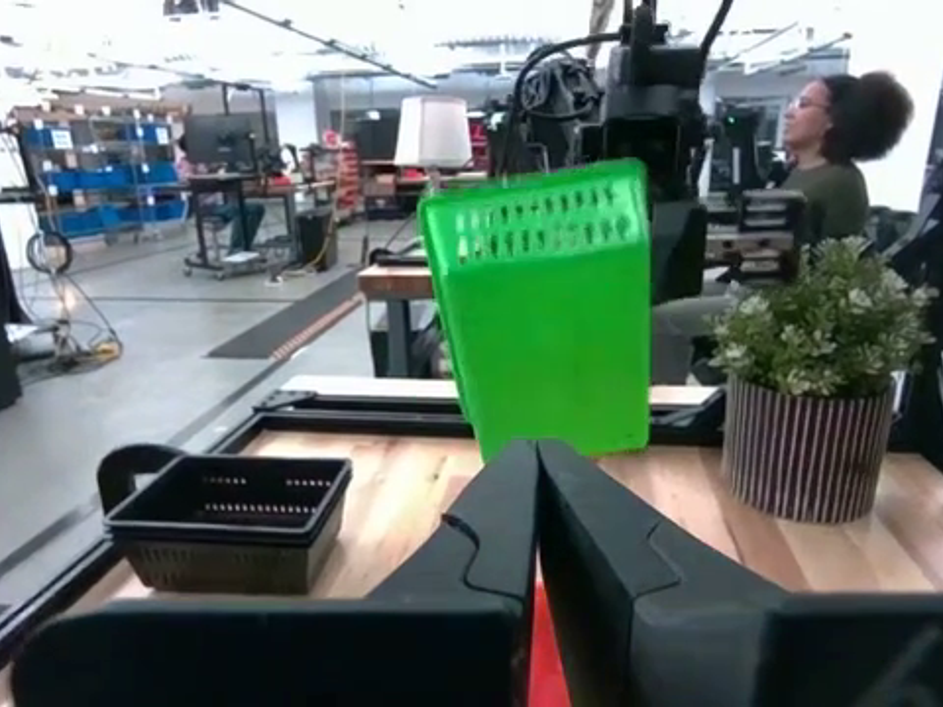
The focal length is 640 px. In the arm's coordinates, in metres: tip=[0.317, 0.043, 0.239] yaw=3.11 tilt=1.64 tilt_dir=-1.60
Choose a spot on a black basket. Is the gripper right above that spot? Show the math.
Black basket: at (228, 529)
Spot straight below the gripper: below the picture
Error right in the picture: about -0.194 m
Error up in the picture: about 0.292 m
Picture right, in the arm's axes = (cos(yaw), sin(yaw)) = (cos(3.11), sin(3.11)) = (-1.000, 0.032)
Picture up, in the arm's axes = (-sin(yaw), cos(yaw)) = (-0.032, -1.000)
Move = error right * picture right + error up * picture up = -0.194 * (-1.000, 0.032) + 0.292 * (-0.032, -1.000) = (0.185, -0.298) m
Target = tip + move = (0.317, 0.043) + (0.185, -0.298) = (0.502, -0.255) m
Distance to move = sqrt(0.185^2 + (-0.298)^2) = 0.351 m
Lined up (within 0.02 m)? 0.351 >= 0.02, so no
